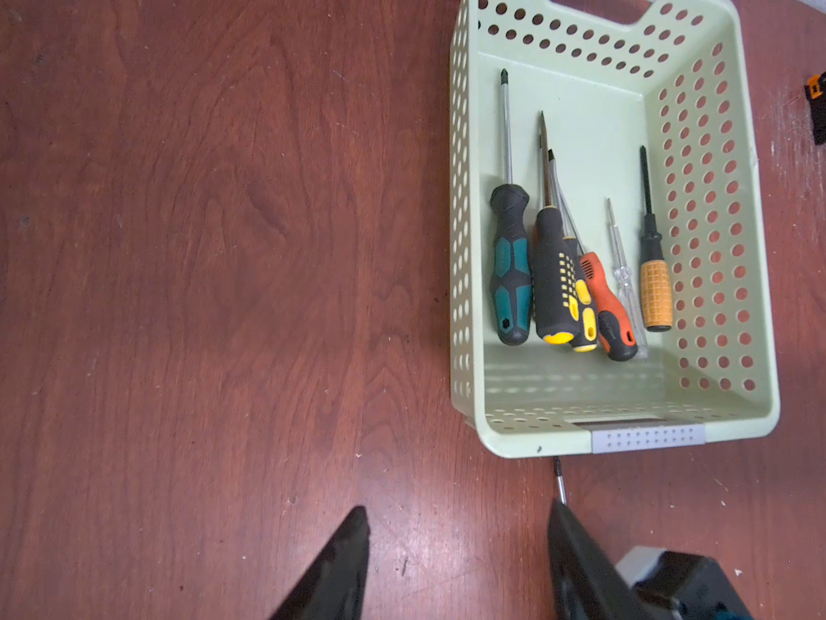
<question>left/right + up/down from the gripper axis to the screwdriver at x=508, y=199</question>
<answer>Shift 33 mm right and 43 mm up.</answer>
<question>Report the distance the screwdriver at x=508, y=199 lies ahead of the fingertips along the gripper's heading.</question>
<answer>The screwdriver at x=508, y=199 is 199 mm ahead.</answer>
